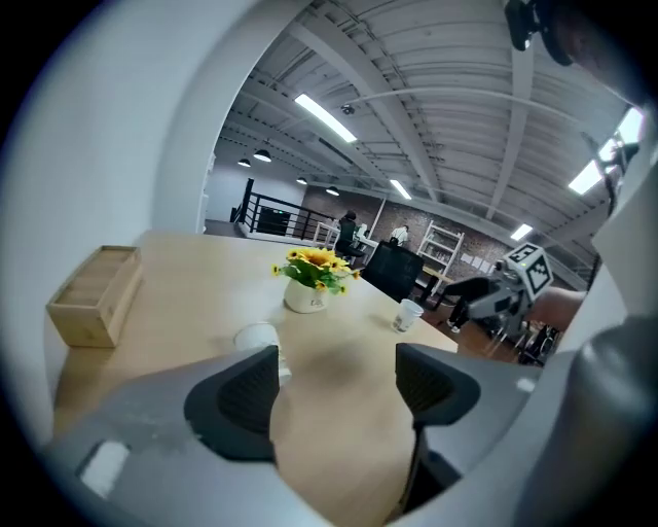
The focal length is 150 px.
Question: Where along the depth axis is the surface at 260,259, counting from the camera, in m?
Answer: roughly 0.60 meters

Question: distance between the surface at 260,259 and the surface at 233,266, in m?
Answer: roughly 0.13 meters

Question: Checking: how far is the surface at 395,284 from my camera right now, in m?
Answer: roughly 1.34 meters

Question: Give me the depth of the surface at 233,266. In m, please.
Answer: roughly 0.48 meters

Question: Estimate the distance that separates the surface at 400,214 and the surface at 350,155. In m, please.
Answer: roughly 2.41 meters

Question: Which of these two is further from the camera: the surface at 334,182, the surface at 215,365?
Answer: the surface at 334,182

Question: For this image, determine the depth of the surface at 400,214. In m, please.
Answer: roughly 4.69 meters

Question: Estimate the distance from the camera to the surface at 350,155. In m, please.
Answer: roughly 3.61 meters

